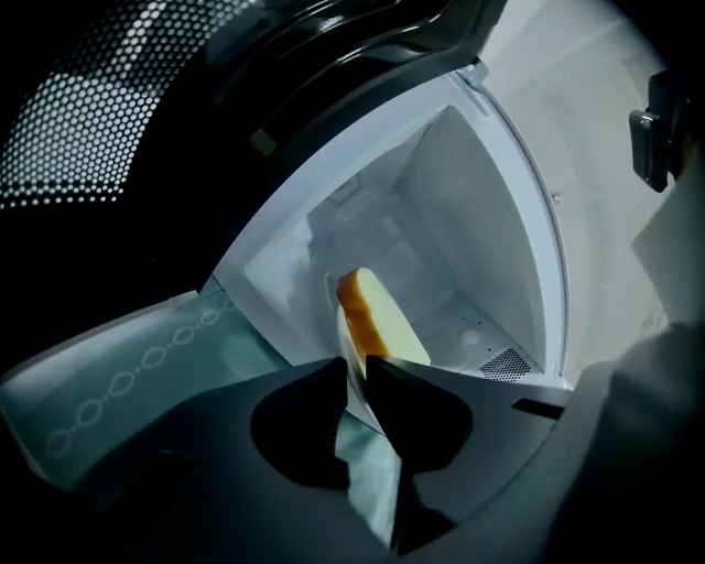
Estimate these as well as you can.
Prompt: Guess how far the orange-brown crust @ x=361, y=315 is from the lens. (in centimetres)
Response: 11.8

Prompt: point x=359, y=256 vs point x=252, y=302, which is further away
Response: point x=359, y=256

Prompt: Say the depth of point x=409, y=264. (in centimetres)
Response: 35.3

Prompt: how far away is point x=464, y=306 from the orange-brown crust @ x=361, y=315
(in centimetres)
Response: 29.1

